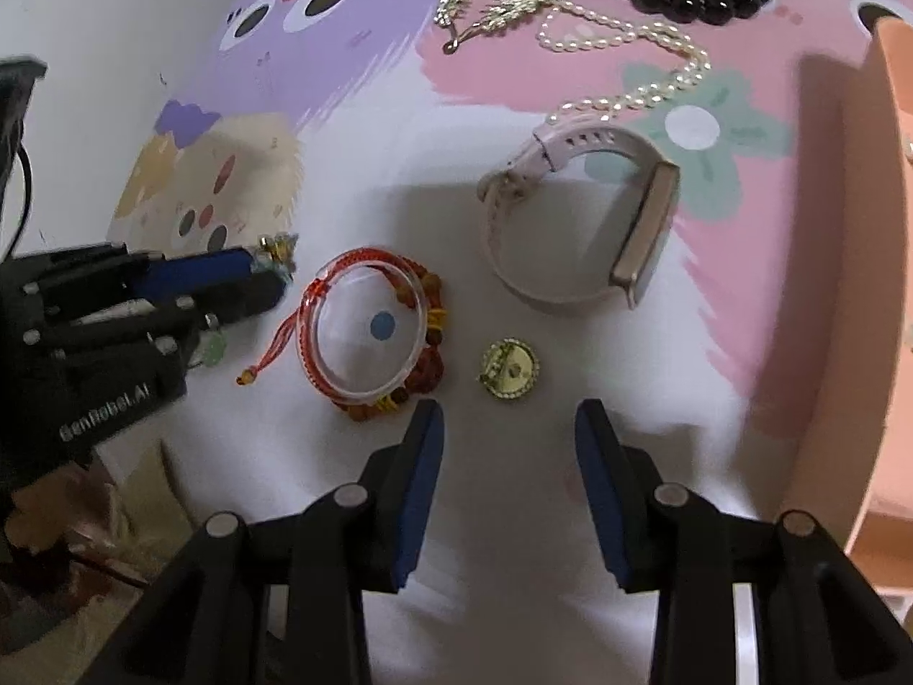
(1) What does the gold brooch measure across?
Solution: approx. 0.018 metres
(2) The orange tray near column 875, row 281 and the pale pink watch near column 578, row 247: distance?
Solution: approx. 0.093 metres
(3) How far does the clip lie from the point of view of this shot?
Solution: approx. 0.179 metres
(4) What's the length of the vector from the gold brooch near column 510, row 368 to the clip near column 276, row 247?
Solution: approx. 0.122 metres
(5) how far away is the gold brooch from the camera in this shot
Solution: approx. 0.135 metres
